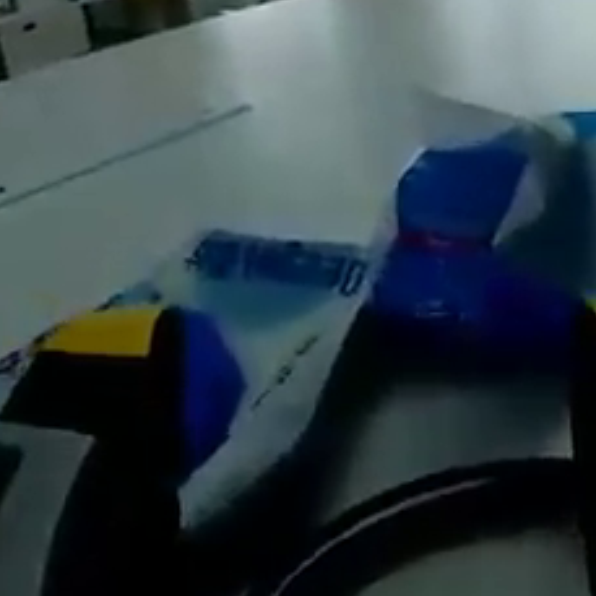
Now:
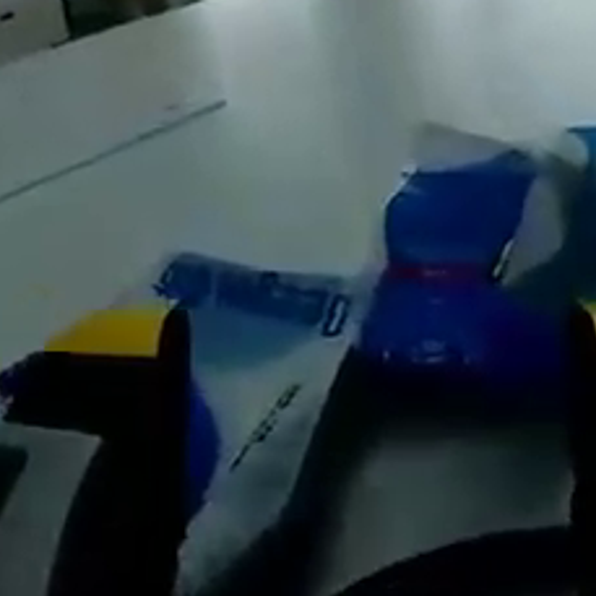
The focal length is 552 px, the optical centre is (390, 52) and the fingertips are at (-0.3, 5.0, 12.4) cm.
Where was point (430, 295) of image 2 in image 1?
[435, 258]
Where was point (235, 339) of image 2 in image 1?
[258, 304]
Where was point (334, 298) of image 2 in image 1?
[351, 263]
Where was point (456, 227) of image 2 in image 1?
[460, 203]
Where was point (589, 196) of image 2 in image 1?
[575, 172]
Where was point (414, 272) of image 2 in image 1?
[420, 240]
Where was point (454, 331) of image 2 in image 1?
[453, 291]
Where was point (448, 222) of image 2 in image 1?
[453, 198]
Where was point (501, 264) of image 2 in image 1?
[498, 234]
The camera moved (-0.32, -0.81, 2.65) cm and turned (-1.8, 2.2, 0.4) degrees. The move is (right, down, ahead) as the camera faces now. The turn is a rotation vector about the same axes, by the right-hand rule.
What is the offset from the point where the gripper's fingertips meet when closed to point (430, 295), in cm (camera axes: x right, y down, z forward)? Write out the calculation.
Same point in image 1: (435, 258)
Lens distortion: too large to triangulate
Depth by eye ≈ 15.1 cm
Right of the camera ≈ 1.2 cm
Down from the camera ≈ 7.1 cm
Offset = (right, down, depth) - fingertips = (1.2, 7.1, 15.1) - (-0.3, 5.0, 12.4) = (1.5, 2.1, 2.7) cm
Would the fingertips close on that exact spot? no
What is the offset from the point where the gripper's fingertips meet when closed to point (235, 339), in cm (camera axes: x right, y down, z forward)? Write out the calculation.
Same point in image 1: (258, 304)
Lens distortion: too large to triangulate
Depth by eye ≈ 16.2 cm
Right of the camera ≈ -5.2 cm
Down from the camera ≈ 9.6 cm
Offset = (right, down, depth) - fingertips = (-5.2, 9.6, 16.2) - (-0.3, 5.0, 12.4) = (-4.9, 4.6, 3.8) cm
Would the fingertips close on that exact spot? no
